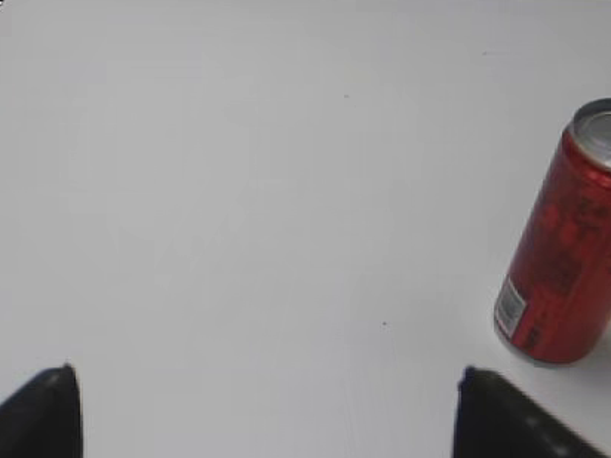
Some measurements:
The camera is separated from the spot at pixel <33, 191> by 0.459 meters.
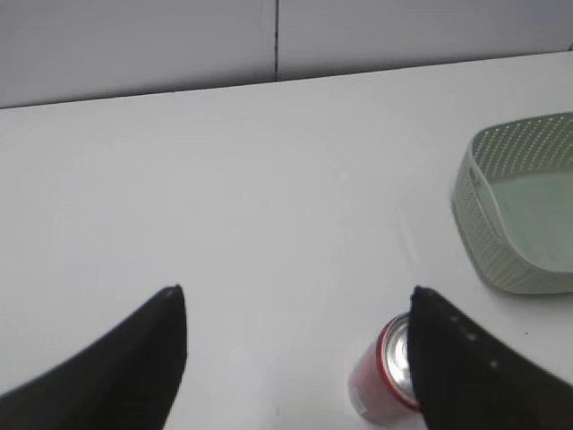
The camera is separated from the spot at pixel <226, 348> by 0.387 meters.
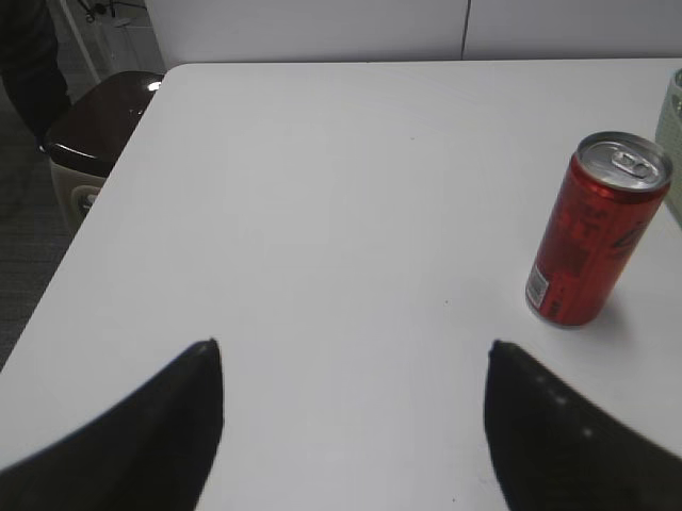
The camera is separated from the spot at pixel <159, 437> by 0.085 meters.
